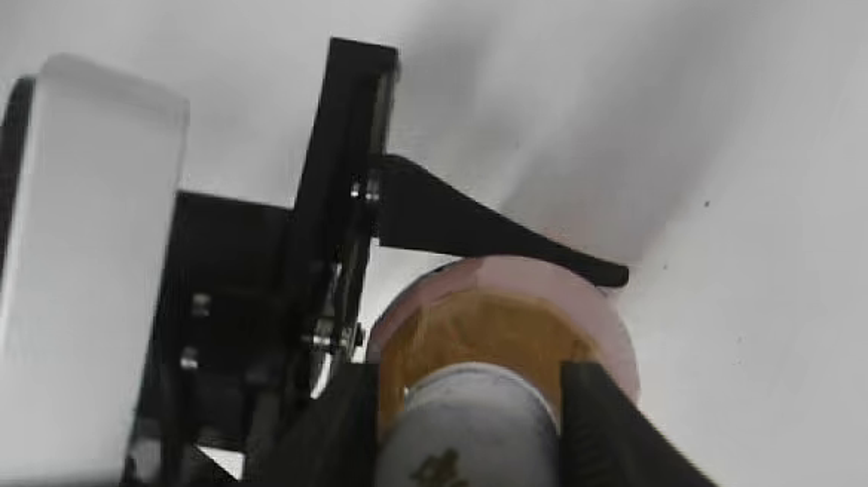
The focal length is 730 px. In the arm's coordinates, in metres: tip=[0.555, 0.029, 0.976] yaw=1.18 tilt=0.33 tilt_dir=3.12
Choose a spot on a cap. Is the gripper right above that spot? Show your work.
Cap: pixel (467, 471)
Spot straight below the gripper: (472, 418)
Error right in the picture ≈ 0.002 m
Error up in the picture ≈ -0.001 m
Picture right, in the arm's axes = (cos(yaw), sin(yaw)) = (cos(1.18), sin(1.18)) = (0.381, 0.925)
Picture up, in the arm's axes = (-sin(yaw), cos(yaw)) = (-0.925, 0.381)
Move = error right · picture right + error up · picture up = 0.002 · (0.381, 0.925) + (-0.001) · (-0.925, 0.381) = (0.002, 0.001) m
Goal = tip + move = (0.555, 0.029) + (0.002, 0.001) = (0.557, 0.030) m
Length of the move = √(0.002² + 0.001²) = 0.002 m
Lined up (within 0.02 m)? 0.002 < 0.02, so yes
